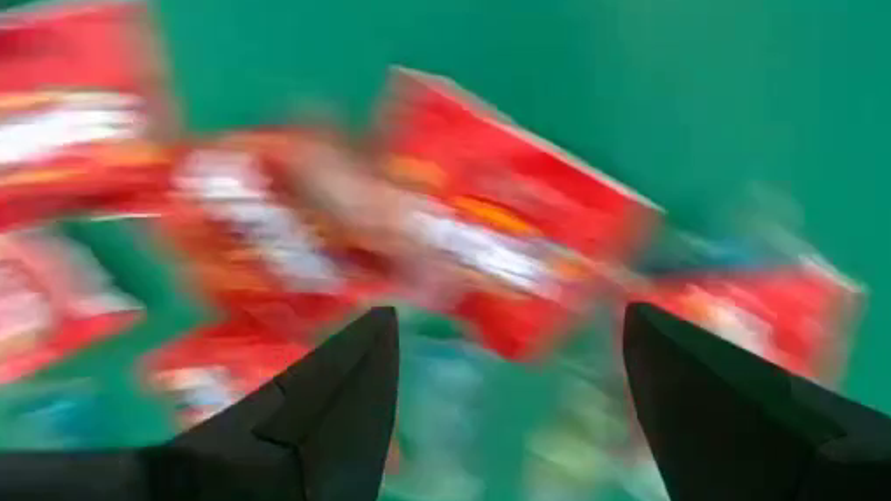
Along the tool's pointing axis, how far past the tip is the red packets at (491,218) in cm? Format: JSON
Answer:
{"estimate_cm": 7.6}
